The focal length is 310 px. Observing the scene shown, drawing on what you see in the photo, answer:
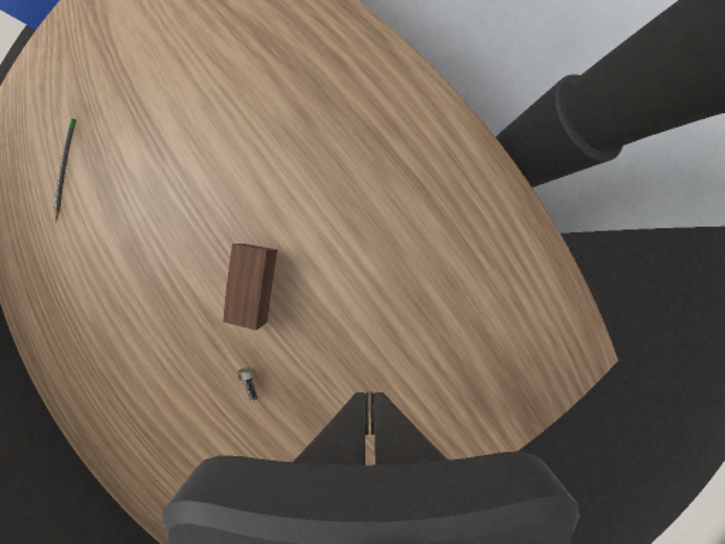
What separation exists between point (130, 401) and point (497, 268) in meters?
0.402

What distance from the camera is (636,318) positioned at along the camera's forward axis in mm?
1097

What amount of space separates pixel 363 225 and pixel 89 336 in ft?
1.108

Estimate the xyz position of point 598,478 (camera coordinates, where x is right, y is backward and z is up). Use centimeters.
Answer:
(145.3, -117.7, -126.9)

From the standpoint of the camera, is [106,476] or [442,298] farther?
[106,476]

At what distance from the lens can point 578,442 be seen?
1.157 meters

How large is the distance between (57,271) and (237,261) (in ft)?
0.960

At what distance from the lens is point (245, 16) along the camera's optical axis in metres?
0.219

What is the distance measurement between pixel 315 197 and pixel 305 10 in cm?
19.8

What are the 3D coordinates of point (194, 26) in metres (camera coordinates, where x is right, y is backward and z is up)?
(-0.182, -0.221, 0.267)

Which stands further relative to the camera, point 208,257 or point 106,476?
point 106,476

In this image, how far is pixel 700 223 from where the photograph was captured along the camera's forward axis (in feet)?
0.805

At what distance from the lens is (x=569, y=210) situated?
0.577m

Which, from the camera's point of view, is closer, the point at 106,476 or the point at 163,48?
the point at 163,48

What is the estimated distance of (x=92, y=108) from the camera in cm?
23.0

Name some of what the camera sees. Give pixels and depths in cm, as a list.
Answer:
- pen [63, 167]: 23.0 cm
- bolt [249, 383]: 23.7 cm
- block [249, 285]: 21.3 cm

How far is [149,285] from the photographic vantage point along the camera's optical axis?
0.243m

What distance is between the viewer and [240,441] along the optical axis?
0.830 ft
